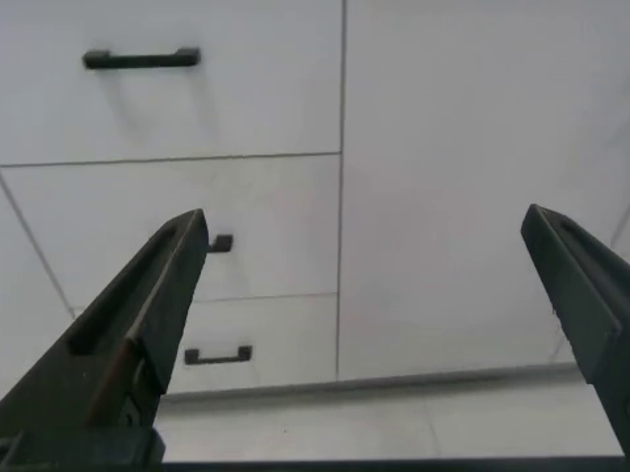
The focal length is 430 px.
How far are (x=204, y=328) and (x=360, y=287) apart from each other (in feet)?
0.809

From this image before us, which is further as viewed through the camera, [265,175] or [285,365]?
[285,365]

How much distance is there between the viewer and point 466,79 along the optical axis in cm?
44.3

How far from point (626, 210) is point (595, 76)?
8.58 inches

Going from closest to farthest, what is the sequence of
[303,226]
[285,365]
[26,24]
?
[26,24]
[303,226]
[285,365]

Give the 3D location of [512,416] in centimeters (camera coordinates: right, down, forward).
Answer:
(38.4, 35.1, 80.6)

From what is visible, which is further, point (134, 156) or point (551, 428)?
point (551, 428)

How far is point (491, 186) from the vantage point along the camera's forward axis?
52.8cm

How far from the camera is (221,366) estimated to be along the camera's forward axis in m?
0.724

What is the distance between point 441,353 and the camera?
73.9 centimetres

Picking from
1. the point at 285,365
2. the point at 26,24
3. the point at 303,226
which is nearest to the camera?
the point at 26,24

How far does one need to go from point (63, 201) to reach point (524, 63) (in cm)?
53.5

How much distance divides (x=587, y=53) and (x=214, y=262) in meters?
0.498

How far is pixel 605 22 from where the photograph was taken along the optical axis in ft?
1.355

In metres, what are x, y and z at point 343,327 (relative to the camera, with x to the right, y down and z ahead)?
(0.045, 0.145, 0.677)

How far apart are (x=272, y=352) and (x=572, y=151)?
0.524 meters

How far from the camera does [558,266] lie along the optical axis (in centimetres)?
10.5

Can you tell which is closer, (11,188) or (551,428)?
(11,188)

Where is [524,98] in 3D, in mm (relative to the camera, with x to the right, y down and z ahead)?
(229, -150, 458)

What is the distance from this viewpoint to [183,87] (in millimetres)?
438

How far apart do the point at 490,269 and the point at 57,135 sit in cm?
57.2

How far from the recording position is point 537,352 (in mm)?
754

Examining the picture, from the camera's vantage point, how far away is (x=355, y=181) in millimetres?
513
